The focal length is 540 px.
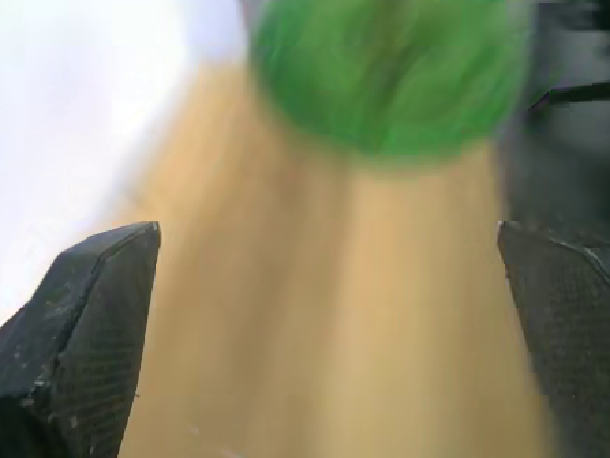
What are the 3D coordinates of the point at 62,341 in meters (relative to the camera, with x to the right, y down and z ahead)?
(-0.028, 0.013, 0.063)

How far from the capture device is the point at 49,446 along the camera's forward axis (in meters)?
0.062

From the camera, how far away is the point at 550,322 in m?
0.086

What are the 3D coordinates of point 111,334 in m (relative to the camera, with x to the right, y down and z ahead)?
(-0.027, 0.015, 0.075)

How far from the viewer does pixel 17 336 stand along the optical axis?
0.064 m

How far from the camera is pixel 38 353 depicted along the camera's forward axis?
6.1cm

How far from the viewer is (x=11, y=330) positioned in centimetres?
6.5

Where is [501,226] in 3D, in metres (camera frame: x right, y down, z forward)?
(0.038, -0.001, 0.107)

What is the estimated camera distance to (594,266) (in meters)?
0.077

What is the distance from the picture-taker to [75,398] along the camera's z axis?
0.065m

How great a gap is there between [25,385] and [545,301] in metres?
0.075

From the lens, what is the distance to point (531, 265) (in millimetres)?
94

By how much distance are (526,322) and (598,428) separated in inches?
0.93

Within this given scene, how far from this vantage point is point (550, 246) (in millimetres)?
88
